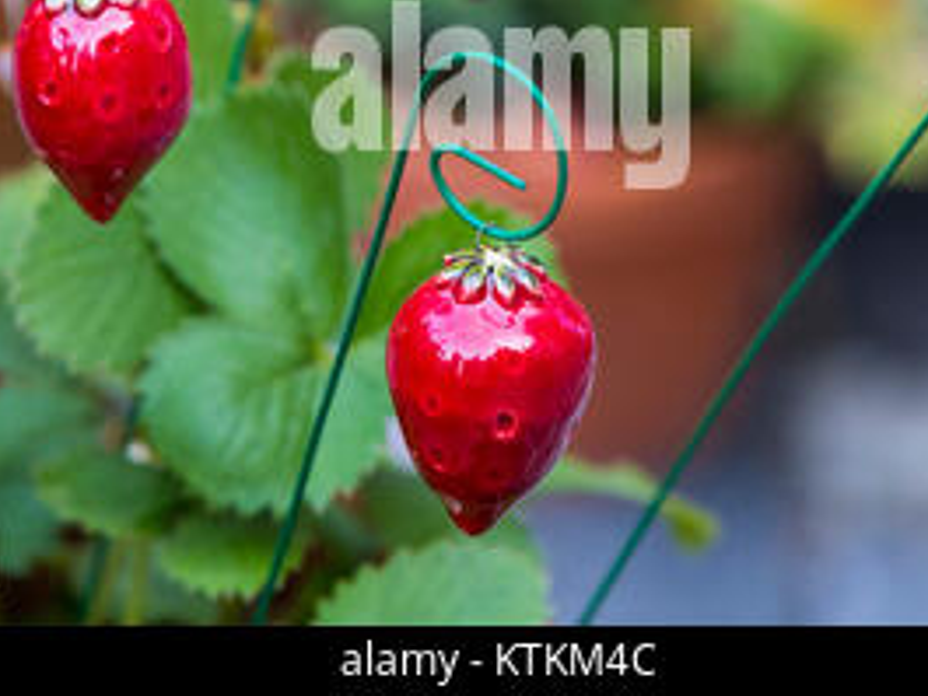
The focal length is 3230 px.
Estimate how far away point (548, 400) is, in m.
0.454
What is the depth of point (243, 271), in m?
0.523
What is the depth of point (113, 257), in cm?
52.8
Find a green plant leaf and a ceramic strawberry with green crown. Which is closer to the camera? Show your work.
Green plant leaf: at (253, 211), depth ≈ 52.4 cm
Ceramic strawberry with green crown: at (488, 379), depth ≈ 45.0 cm
Compare the depths: 45.0 < 52.4
Closer: ceramic strawberry with green crown
